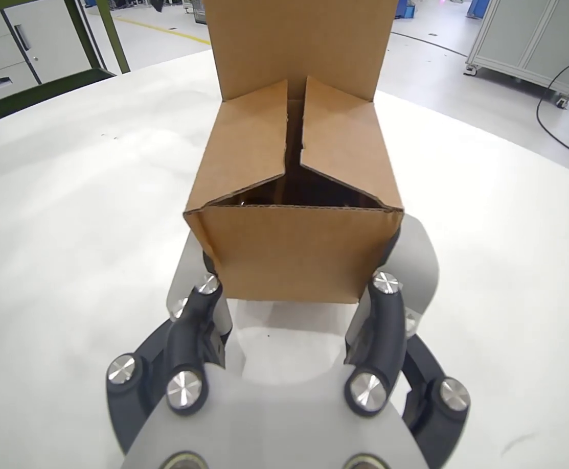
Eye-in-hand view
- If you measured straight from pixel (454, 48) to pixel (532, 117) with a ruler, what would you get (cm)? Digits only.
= 188.3
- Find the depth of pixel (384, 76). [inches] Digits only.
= 84.3
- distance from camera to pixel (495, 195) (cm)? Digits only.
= 21.8
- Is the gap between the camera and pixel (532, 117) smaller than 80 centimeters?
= No.
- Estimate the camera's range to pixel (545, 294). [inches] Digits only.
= 6.3
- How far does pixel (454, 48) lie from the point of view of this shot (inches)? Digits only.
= 111.0
